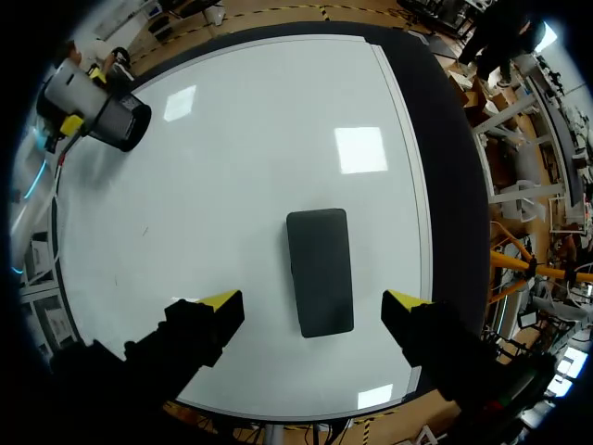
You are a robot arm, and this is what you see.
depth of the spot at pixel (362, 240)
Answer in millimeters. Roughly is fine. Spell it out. one hundred ninety millimetres
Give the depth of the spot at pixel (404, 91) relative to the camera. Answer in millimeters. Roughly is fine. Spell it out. one hundred ninety-five millimetres
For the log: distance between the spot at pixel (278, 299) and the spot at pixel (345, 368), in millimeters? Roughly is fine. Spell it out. one hundred twenty-six millimetres
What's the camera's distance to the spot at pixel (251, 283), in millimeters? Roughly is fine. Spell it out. one hundred eighty-eight millimetres
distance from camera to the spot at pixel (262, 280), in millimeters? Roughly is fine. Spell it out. one hundred eighty-eight millimetres
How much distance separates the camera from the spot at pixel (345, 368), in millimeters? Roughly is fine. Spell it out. one hundred eighty-nine millimetres
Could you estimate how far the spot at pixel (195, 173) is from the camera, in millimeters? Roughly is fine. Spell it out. one hundred eighty-eight millimetres
